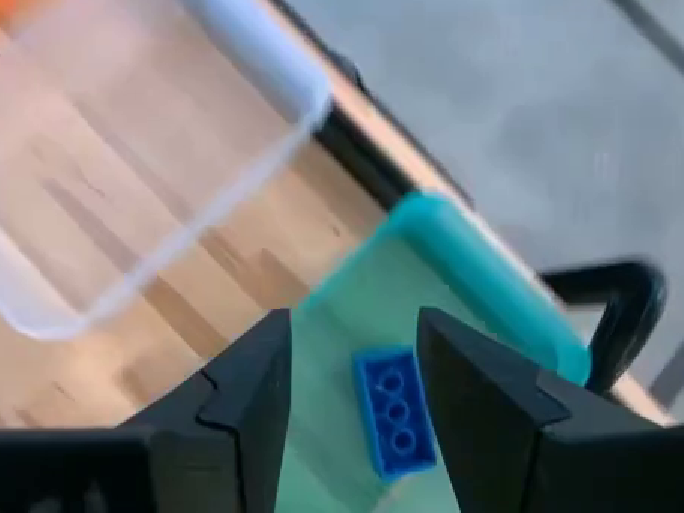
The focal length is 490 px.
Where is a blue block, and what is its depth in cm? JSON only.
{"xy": [386, 365], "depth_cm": 26.1}
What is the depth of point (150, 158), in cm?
29.2
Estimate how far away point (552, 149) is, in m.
1.318
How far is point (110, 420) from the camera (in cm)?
26.6
